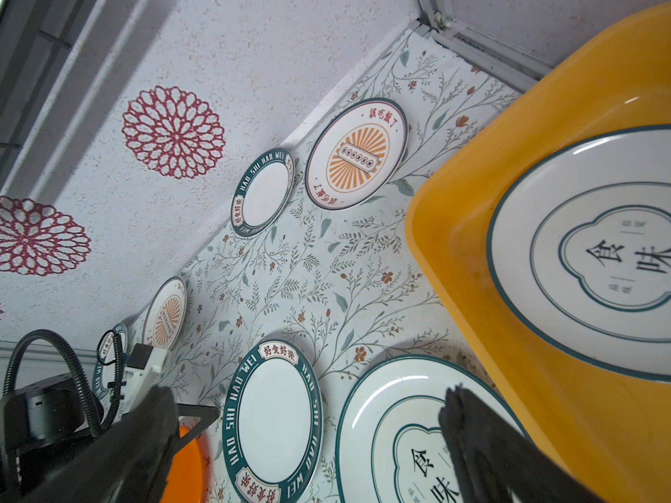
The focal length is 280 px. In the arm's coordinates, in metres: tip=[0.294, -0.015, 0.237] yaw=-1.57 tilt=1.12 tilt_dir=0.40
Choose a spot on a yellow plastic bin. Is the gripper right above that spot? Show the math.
Yellow plastic bin: pixel (632, 434)
Spot straight below the gripper: (474, 408)
Offset right in the image ≈ 0.094 m
Offset up in the image ≈ -0.016 m
Image right, in the arm's axes = (cos(yaw), sin(yaw)) = (cos(-1.57), sin(-1.57)) = (0.001, -1.000)
Image up, in the arm's axes = (-sin(yaw), cos(yaw)) = (1.000, 0.001)
Move = offset right × image right + offset up × image up = 0.094 × (0.001, -1.000) + (-0.016) × (1.000, 0.001) = (-0.016, -0.094) m
Target = tip + move = (0.294, -0.015) + (-0.016, -0.094) = (0.278, -0.109) m
Length of the move = √((-0.016)² + (-0.094)²) = 0.095 m
Lined up (within 0.02 m)? 0.095 ≥ 0.02, so no
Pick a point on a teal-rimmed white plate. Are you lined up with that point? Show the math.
Teal-rimmed white plate: pixel (271, 411)
Spot straight below the gripper: (474, 408)
Offset right in the image ≈ -0.252 m
Offset up in the image ≈ 0.001 m
Image right, in the arm's axes = (cos(yaw), sin(yaw)) = (cos(-1.57), sin(-1.57)) = (0.001, -1.000)
Image up, in the arm's axes = (-sin(yaw), cos(yaw)) = (1.000, 0.001)
Move = offset right × image right + offset up × image up = -0.252 × (0.001, -1.000) + 0.001 × (1.000, 0.001) = (0.001, 0.252) m
Target = tip + move = (0.294, -0.015) + (0.001, 0.252) = (0.295, 0.237) m
Length of the move = √(0.001² + 0.252²) = 0.252 m
Lined up (within 0.02 m)? 0.252 ≥ 0.02, so no
